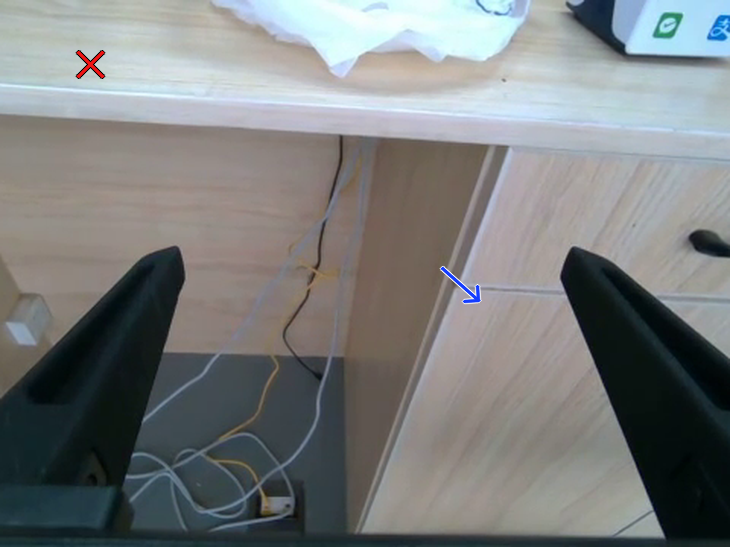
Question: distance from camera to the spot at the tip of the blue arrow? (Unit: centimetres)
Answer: 41.9

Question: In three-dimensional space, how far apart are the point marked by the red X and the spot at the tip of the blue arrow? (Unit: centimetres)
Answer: 32.3

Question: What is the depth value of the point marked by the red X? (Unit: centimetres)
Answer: 30.0

